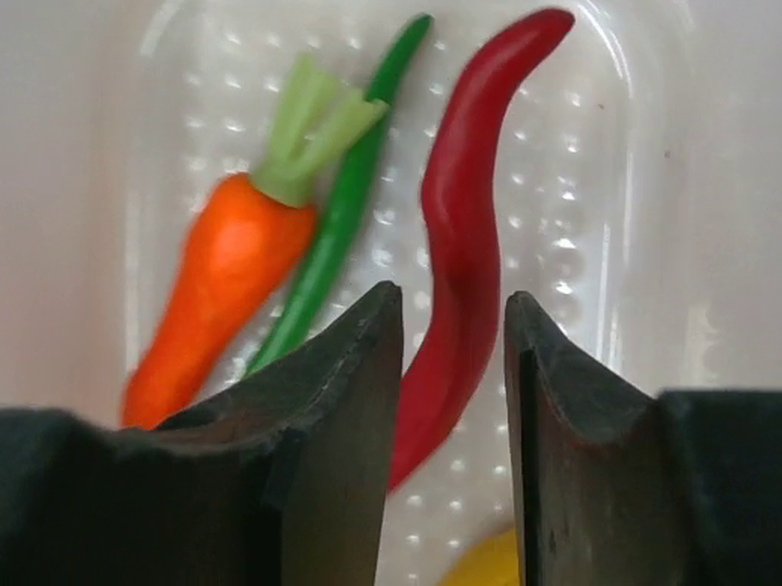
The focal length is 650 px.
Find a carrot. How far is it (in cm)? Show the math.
Location: (250, 232)
Opposite edges: (191, 226), (281, 281)
Span in pixels = sqrt((281 - 191)**2 + (281 - 226)**2) = 105 px
Real span ~ 3.9 cm
Distance = focal length * real span / span in pixels = 650 * 3.9 / 105 = 24.1 cm
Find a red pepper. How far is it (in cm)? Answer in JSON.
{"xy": [449, 363], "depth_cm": 16.6}
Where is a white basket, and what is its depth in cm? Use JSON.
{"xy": [91, 2], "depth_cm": 23.4}
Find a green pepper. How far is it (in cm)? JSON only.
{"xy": [357, 170], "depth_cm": 25.4}
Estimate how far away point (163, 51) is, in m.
0.27
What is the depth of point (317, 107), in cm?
23.7
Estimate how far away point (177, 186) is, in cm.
27.7
